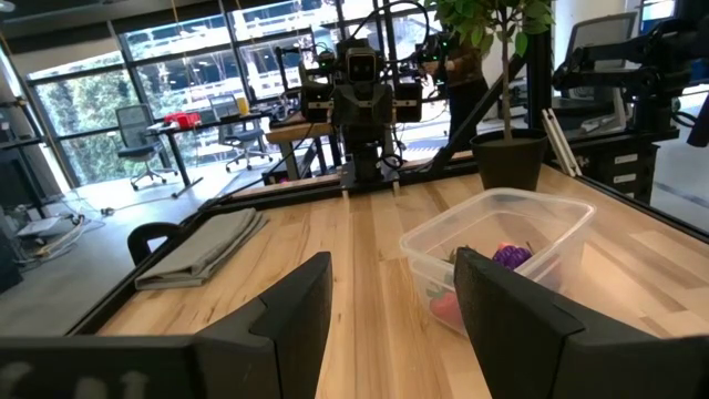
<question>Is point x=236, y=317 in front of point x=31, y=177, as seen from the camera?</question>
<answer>yes</answer>
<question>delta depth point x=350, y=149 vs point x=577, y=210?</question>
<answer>386 mm</answer>
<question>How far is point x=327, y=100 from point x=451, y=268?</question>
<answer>375 mm</answer>
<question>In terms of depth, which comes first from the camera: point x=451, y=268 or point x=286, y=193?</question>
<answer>point x=451, y=268</answer>
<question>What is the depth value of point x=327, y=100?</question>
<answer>569 mm</answer>
